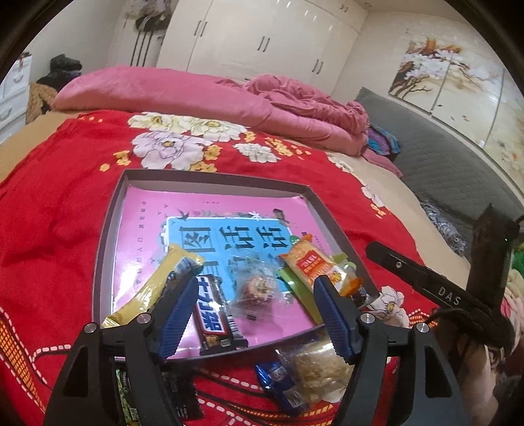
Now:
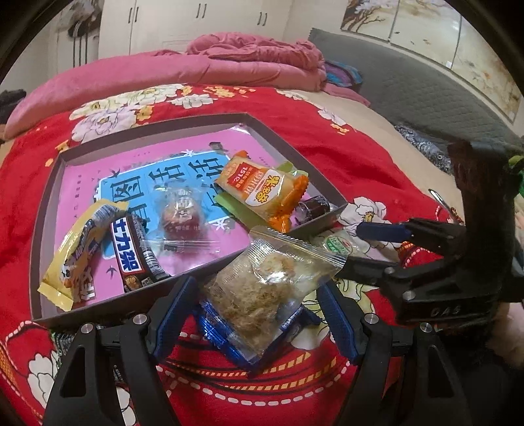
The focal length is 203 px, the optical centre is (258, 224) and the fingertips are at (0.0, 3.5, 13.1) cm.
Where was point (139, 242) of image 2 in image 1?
[222, 307]
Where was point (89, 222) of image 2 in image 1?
[172, 275]
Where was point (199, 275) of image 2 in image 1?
[275, 345]
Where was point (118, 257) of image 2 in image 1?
[199, 315]
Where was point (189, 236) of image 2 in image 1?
[265, 310]
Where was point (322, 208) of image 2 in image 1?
[361, 298]
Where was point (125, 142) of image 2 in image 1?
[194, 183]
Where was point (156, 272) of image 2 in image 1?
[236, 336]
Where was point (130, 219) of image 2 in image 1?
[212, 280]
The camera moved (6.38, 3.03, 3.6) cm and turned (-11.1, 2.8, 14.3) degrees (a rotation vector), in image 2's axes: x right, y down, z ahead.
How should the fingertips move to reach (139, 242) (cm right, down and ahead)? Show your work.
Match in image 1: (222, 307)
Lens distortion: too large to triangulate
Estimated depth ≈ 12.9 cm
Right of the camera ≈ -8.6 cm
Down from the camera ≈ 1.3 cm
From the fingertips = (right, down, depth) - fingertips = (-8.6, 1.3, 12.9) - (0.0, 3.5, 13.1) = (-8.6, -2.2, -0.2) cm
Between the fingers? no
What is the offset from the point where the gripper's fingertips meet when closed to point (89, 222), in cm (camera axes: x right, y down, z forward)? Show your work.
Match in image 1: (172, 275)
Lens distortion: too large to triangulate
Estimated depth ≈ 11.7 cm
Right of the camera ≈ -13.1 cm
Down from the camera ≈ -0.1 cm
From the fingertips = (right, down, depth) - fingertips = (-13.1, -0.1, 11.7) - (0.0, 3.5, 13.1) = (-13.1, -3.6, -1.4) cm
Between the fingers? no
